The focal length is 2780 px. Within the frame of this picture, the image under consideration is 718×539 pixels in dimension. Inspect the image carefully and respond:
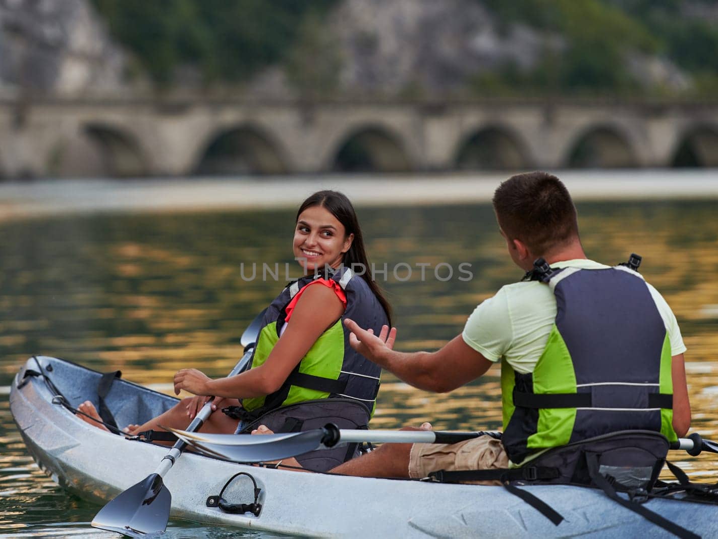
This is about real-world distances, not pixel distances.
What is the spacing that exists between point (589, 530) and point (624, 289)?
2.82ft

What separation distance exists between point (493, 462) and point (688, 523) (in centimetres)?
97

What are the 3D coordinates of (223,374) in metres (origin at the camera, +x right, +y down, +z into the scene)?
(-1.00, 0.77, 20.44)

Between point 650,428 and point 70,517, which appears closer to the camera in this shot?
point 650,428

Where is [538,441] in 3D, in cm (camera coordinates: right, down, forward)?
(63, 60, 974)

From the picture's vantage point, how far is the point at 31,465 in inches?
604

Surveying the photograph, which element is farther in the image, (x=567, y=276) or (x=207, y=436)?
(x=207, y=436)

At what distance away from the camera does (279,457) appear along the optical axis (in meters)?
10.8

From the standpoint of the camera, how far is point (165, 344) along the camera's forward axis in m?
23.7

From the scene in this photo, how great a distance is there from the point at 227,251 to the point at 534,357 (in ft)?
110

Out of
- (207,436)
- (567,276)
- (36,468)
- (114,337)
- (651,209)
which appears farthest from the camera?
(651,209)

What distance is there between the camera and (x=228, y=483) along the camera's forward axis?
38.6ft

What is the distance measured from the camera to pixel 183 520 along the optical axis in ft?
39.9

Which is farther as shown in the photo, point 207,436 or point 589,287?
point 207,436

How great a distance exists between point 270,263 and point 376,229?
498 inches

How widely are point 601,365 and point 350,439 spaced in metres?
1.44

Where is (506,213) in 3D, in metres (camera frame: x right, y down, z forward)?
(0.51, -0.19, 9.56)

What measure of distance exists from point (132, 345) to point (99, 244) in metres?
23.3

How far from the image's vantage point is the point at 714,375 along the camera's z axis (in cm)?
1986

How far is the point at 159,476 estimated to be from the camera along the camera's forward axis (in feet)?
39.0

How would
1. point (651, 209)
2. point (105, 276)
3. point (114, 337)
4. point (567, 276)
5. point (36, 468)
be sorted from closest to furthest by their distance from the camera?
point (567, 276)
point (36, 468)
point (114, 337)
point (105, 276)
point (651, 209)

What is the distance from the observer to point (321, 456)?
11.8m

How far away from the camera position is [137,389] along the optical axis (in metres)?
15.6
